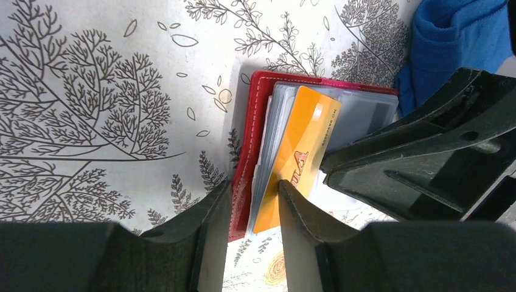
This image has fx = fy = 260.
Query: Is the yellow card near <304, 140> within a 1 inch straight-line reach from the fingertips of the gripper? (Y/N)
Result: N
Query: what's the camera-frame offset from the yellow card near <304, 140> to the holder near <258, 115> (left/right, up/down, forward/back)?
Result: left: 1.1 inches, up: 0.5 inches, back: 0.6 inches
